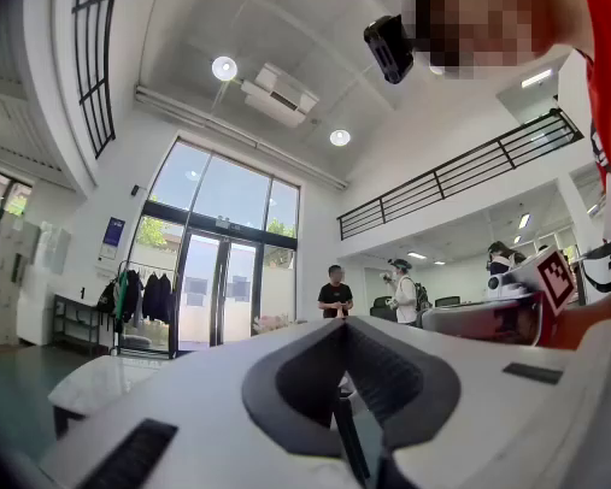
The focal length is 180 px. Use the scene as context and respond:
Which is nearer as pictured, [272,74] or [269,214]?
[272,74]

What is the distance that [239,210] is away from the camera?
446.6 centimetres

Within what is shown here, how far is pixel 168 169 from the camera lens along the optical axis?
3547mm

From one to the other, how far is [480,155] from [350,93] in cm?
358.7

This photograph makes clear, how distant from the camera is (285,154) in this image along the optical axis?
4.719 metres

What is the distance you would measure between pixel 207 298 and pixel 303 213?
318.5cm

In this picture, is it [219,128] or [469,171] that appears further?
[219,128]

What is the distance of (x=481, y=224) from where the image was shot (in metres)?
3.290

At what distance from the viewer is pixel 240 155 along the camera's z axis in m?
4.425

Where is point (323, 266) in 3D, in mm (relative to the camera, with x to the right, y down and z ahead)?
(502, 632, 5104)

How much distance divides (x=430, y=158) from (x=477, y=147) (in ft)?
3.752

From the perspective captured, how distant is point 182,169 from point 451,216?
601.0 cm

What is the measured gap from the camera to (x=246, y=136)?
4095 millimetres

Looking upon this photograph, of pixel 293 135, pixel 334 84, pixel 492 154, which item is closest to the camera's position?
pixel 492 154

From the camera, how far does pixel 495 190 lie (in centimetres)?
221.8

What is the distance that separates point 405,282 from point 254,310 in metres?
3.231

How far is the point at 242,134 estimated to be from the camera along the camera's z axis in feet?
13.166

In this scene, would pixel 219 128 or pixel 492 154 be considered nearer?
pixel 492 154

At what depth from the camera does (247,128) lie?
14.063 feet

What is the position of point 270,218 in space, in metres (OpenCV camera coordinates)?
(-0.943, -0.688, 4.874)

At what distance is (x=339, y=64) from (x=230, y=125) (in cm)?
299.6

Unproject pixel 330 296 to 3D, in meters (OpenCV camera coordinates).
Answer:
(0.393, 0.846, 2.860)

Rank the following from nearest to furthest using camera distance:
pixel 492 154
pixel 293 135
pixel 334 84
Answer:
pixel 492 154, pixel 334 84, pixel 293 135
